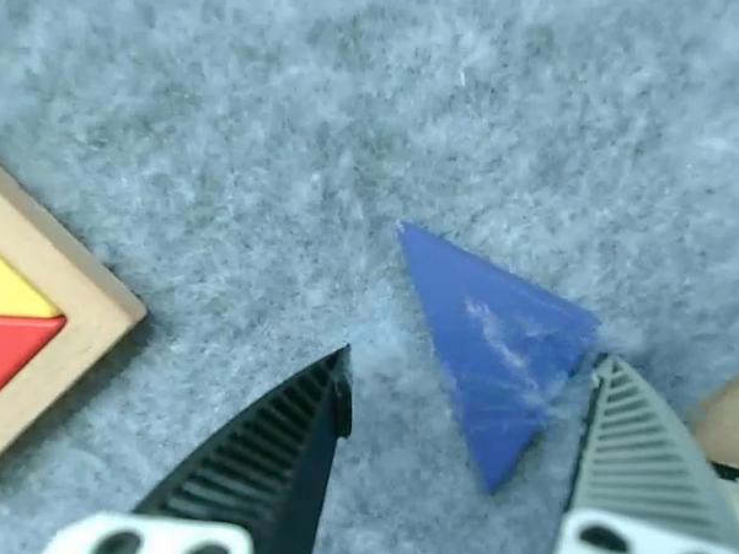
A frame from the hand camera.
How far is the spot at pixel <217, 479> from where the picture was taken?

Approximately 9.0 cm.

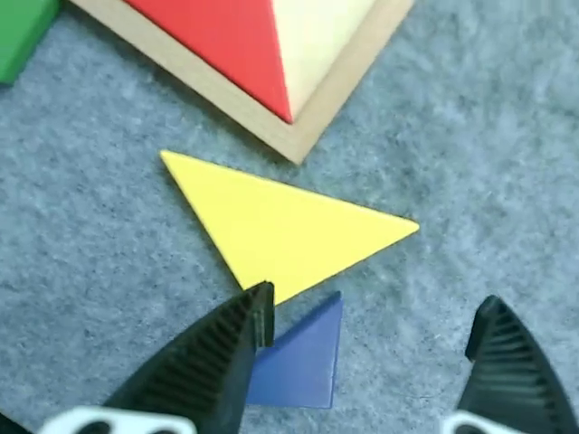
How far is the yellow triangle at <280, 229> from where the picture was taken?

Approximately 14.5 cm.

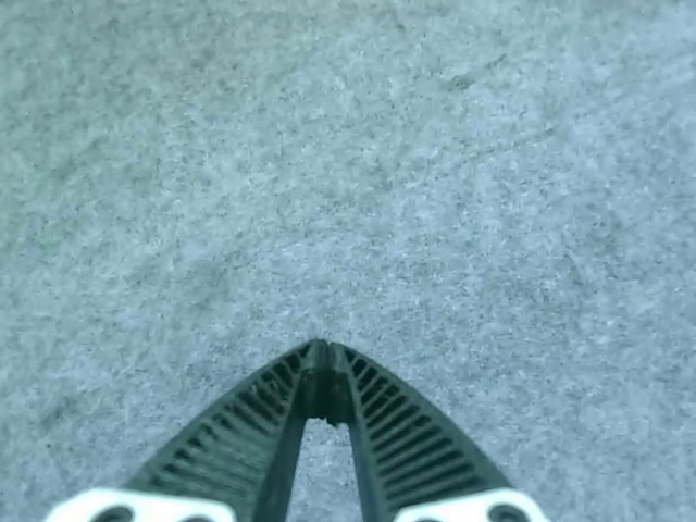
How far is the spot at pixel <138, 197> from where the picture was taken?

Approximately 21.2 cm.

